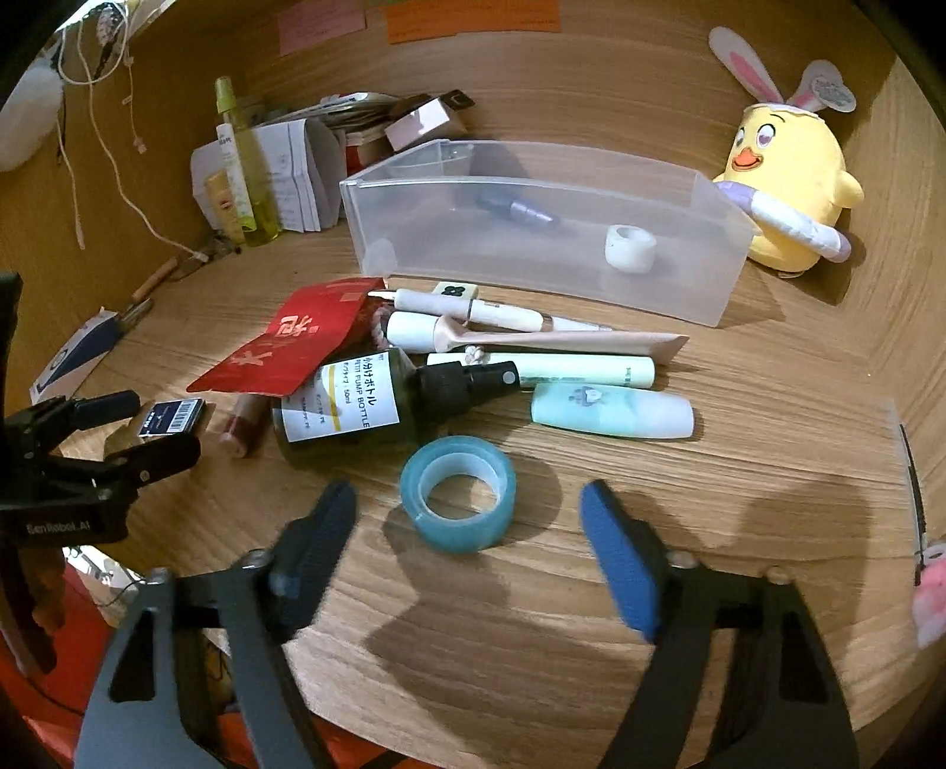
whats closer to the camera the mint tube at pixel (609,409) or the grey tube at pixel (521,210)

The mint tube

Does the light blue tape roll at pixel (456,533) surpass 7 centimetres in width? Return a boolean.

False

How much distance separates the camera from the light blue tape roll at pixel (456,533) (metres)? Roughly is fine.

0.11 metres

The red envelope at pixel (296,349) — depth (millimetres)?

144 millimetres

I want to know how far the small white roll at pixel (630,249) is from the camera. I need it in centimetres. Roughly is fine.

18 centimetres

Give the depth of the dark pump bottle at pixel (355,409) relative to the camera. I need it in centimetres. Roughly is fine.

12 centimetres

